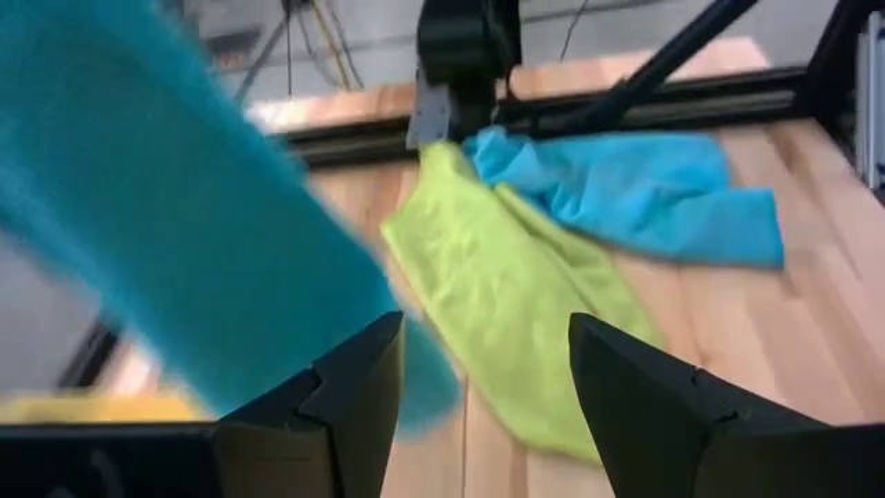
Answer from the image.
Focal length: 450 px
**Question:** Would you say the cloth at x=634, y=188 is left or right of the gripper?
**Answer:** right

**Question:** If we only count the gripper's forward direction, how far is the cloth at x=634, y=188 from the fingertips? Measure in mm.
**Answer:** 325

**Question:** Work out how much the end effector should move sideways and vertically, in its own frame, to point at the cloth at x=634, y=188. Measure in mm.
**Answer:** 167 right, then 32 down

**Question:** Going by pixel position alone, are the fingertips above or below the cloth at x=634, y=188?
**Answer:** below

